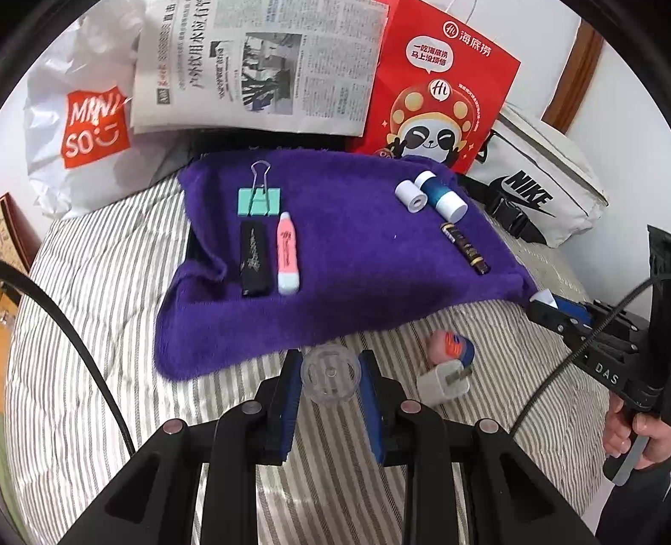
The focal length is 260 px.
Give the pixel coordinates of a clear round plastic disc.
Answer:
[331,373]

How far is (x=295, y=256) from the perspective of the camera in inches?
8.34

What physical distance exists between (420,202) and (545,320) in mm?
200

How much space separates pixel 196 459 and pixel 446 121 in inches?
17.04

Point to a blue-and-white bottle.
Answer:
(445, 198)

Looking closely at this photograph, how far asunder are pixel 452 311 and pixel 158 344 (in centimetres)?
25.0

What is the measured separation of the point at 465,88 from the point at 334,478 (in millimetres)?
466

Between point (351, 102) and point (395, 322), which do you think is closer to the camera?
point (395, 322)

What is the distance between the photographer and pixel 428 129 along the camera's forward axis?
32.0 cm

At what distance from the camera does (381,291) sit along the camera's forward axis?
0.596 ft

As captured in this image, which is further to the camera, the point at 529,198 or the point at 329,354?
the point at 529,198

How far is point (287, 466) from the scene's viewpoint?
127 mm

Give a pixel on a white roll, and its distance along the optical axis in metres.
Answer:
(411, 196), 0.296 metres

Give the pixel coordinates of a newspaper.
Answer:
(257, 62)

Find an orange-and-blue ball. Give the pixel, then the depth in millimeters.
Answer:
(450, 347), 183 millimeters

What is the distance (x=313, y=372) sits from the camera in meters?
0.111

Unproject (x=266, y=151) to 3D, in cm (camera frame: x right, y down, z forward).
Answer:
(-7.9, -14.3, 27.7)

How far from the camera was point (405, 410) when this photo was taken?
0.073m

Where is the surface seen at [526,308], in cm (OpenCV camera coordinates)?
(16.6, 2.8, 18.1)

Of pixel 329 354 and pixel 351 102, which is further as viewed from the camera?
pixel 351 102

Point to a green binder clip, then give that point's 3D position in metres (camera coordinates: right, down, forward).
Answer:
(259, 200), at (-0.075, -0.072, 0.245)

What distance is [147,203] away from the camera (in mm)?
242

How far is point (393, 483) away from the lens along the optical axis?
5.10 inches
